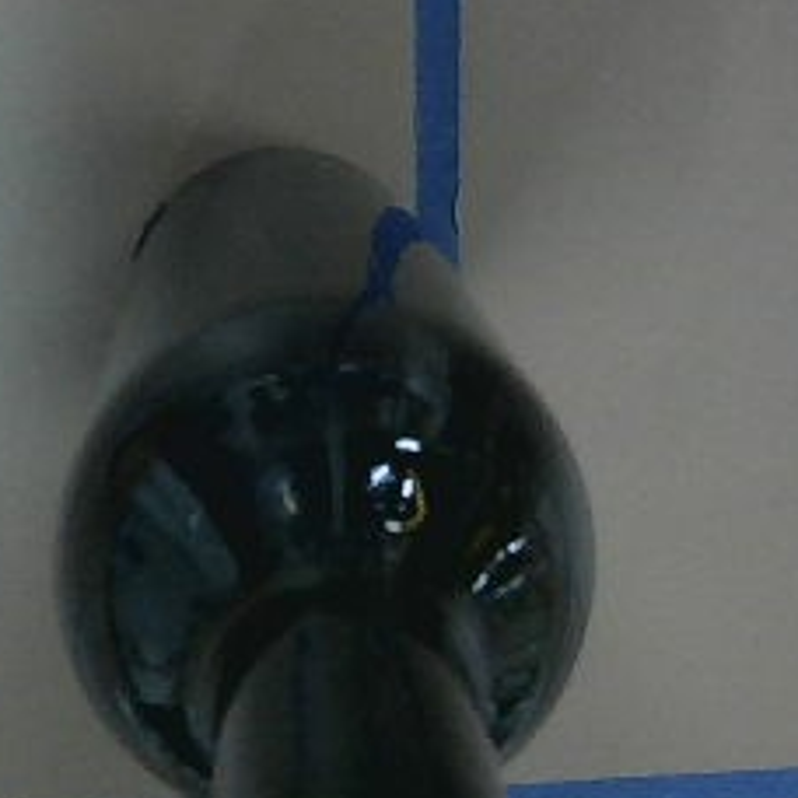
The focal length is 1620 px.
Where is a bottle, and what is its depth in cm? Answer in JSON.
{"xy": [323, 512], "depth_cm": 19.3}
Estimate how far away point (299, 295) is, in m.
0.224
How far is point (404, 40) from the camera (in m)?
0.348
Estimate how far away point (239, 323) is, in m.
0.217
